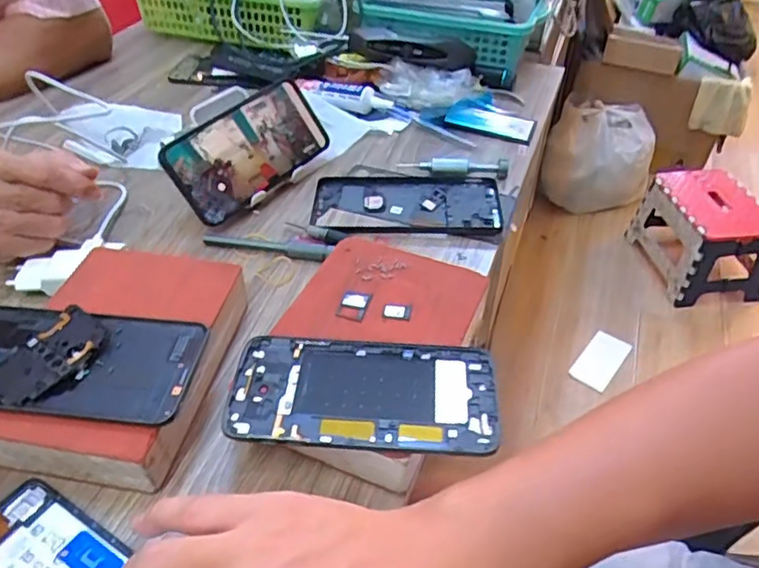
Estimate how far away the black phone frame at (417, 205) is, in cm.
55.5
